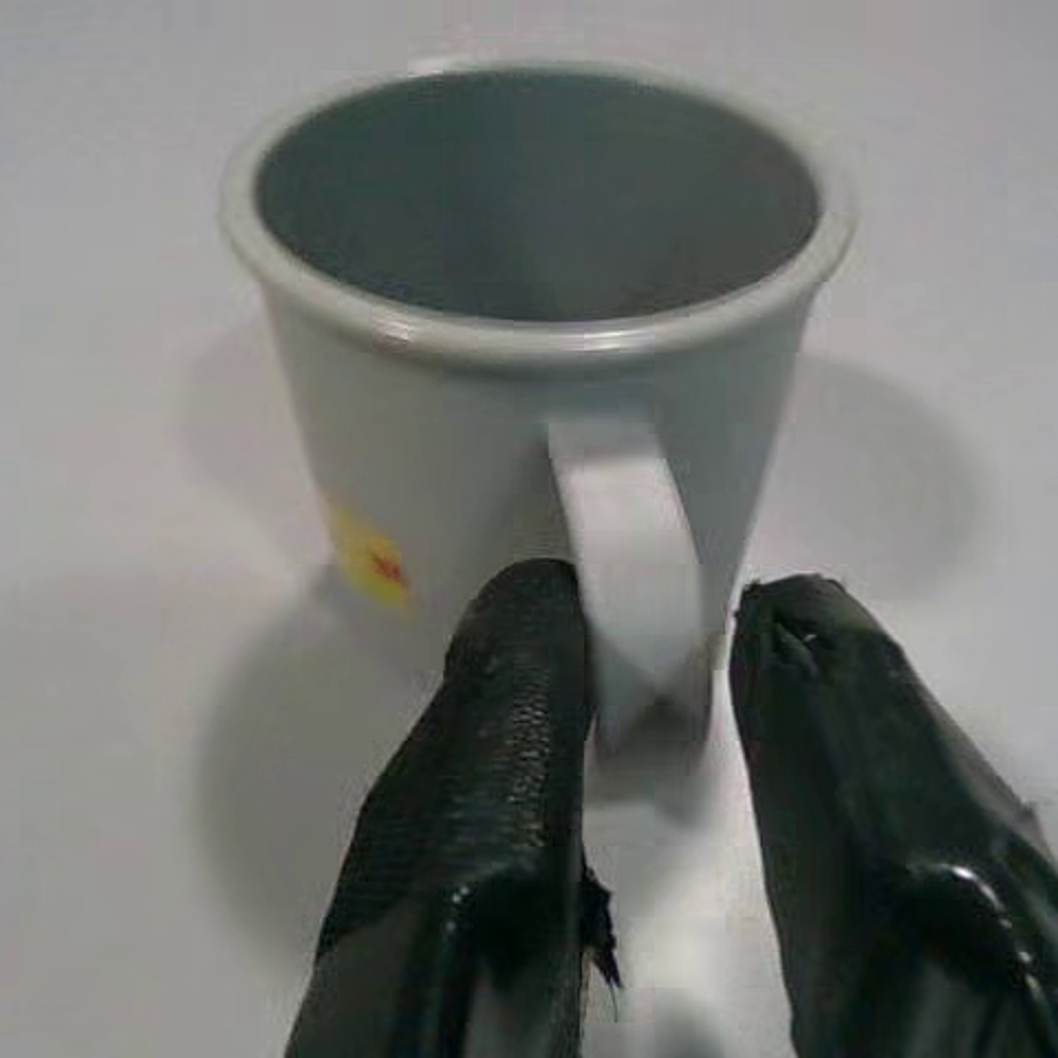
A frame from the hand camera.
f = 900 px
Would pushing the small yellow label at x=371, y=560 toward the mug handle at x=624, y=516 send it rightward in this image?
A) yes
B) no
A)
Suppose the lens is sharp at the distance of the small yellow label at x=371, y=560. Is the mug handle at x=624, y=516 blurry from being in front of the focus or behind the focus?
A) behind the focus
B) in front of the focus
B)
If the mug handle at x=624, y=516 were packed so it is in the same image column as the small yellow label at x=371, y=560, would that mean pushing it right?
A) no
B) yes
A)
